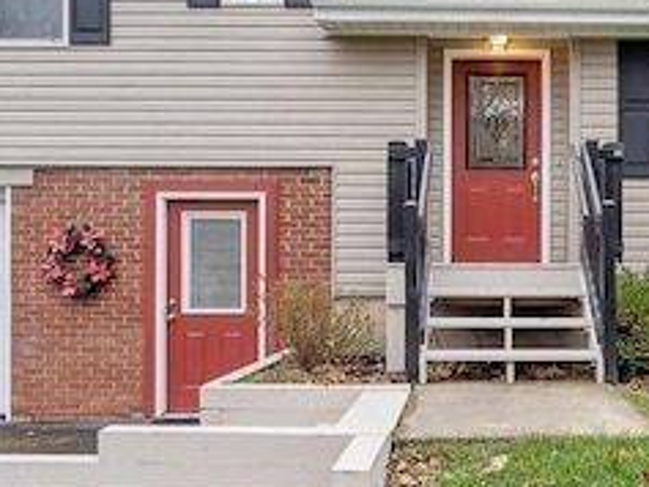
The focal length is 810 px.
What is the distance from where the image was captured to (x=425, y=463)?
436cm

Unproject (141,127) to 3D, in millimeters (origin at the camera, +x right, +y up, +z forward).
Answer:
(-1736, 1146, 8550)

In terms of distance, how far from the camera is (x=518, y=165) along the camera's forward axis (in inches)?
330

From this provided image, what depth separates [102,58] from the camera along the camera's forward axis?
8606 millimetres

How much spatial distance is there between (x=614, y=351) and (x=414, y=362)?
156cm

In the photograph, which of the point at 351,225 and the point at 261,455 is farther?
the point at 351,225

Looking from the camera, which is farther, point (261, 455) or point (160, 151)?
point (160, 151)

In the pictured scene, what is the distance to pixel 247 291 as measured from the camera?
8.38 metres

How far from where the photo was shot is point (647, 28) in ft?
24.7

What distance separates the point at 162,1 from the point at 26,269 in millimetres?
2994

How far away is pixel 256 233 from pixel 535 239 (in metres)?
2.87

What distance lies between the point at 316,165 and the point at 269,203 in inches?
23.6

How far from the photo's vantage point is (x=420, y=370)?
621 centimetres

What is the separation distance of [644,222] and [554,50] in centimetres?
205

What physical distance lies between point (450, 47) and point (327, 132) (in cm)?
159

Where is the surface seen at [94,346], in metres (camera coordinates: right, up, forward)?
(-2.20, -1.03, 8.57)

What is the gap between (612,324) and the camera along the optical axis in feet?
19.6

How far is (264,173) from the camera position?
330 inches

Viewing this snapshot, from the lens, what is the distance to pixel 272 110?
8.33 meters

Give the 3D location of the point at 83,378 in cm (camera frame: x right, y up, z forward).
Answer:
(-231, -136, 859)
